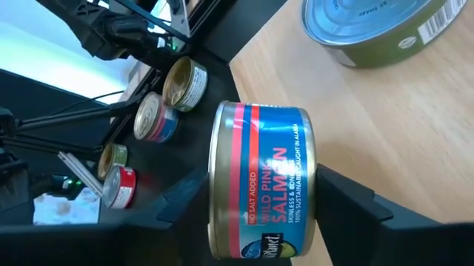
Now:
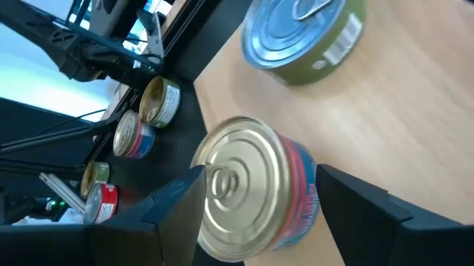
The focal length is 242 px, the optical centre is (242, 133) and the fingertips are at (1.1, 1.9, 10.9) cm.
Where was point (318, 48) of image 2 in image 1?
[413, 21]
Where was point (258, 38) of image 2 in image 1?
[323, 8]
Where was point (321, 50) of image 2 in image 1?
[416, 24]
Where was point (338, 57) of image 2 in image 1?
[432, 33]
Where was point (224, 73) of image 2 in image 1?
[268, 52]
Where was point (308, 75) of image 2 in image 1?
[388, 56]
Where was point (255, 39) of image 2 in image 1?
[319, 10]
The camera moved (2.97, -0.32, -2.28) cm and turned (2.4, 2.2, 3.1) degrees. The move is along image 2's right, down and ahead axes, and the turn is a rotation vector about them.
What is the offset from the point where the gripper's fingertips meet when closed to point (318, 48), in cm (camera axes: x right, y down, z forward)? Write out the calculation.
Same point in image 1: (413, 21)
Lens distortion: small
Without the rotation = (413, 21) rotated by (-2.4, -2.2, -3.1) degrees = (391, 27)
Shift in x = 391 - 318 = 73 px
Pixels from centre = 391 - 242 = 149 px
Depth = (focal length * move right - pixels from centre * move ahead) / shift = (242 * 2.97 - 149 * (-2.28)) / 73 = (718.74 - (-339.72)) / 73 = 1058.46 / 73 = 14.5 cm
Right of the camera = (x - centre x) * depth / focal length = (318 - 242) * 14.5 / 242 = 4.6 cm
Down from the camera = (y - centre y) * depth / focal length = (48 - 133) * 14.5 / 242 = -5.1 cm
Offset = (right, down, depth) - fingertips = (4.6, -5.1, 14.5) - (1.1, 1.9, 10.9) = (3.5, -7.0, 3.6) cm
Between the fingers? no
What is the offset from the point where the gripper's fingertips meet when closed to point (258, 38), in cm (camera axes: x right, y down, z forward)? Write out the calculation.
Same point in image 1: (323, 8)
Lens distortion: small
Without the rotation = (323, 8) rotated by (-2.4, -2.2, -3.1) degrees = (305, 18)
Shift in x = 305 - 258 = 47 px
Pixels from centre = 305 - 242 = 63 px
Depth = (focal length * move right - pixels from centre * move ahead) / shift = (242 * 2.97 - 63 * (-2.28)) / 47 = (718.74 - (-143.64)) / 47 = 862.38 / 47 = 18.3 cm
Right of the camera = (x - centre x) * depth / focal length = (258 - 242) * 18.3 / 242 = 1.2 cm
Down from the camera = (y - centre y) * depth / focal length = (38 - 133) * 18.3 / 242 = -7.2 cm
Offset = (right, down, depth) - fingertips = (1.2, -7.2, 18.3) - (1.1, 1.9, 10.9) = (0.1, -9.1, 7.4) cm
Between the fingers? no
